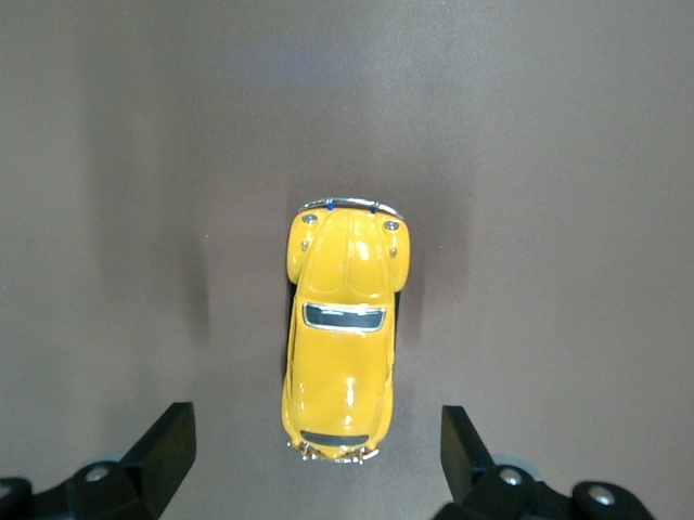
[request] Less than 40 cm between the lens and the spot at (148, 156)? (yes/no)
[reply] Yes.
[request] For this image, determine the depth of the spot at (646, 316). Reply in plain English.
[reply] Around 18.7 cm.
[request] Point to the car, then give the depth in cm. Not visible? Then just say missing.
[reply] (342, 341), 15.2 cm
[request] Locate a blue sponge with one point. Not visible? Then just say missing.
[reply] missing
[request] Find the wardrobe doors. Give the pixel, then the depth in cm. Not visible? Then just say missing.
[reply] missing
